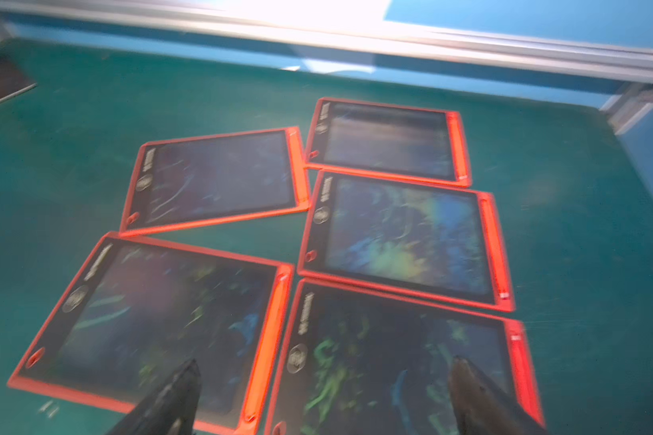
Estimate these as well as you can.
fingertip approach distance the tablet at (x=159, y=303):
156mm
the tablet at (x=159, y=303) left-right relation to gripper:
left
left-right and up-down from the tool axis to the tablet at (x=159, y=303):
173mm to the left, then 106mm down
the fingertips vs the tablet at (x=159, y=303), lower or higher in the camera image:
lower
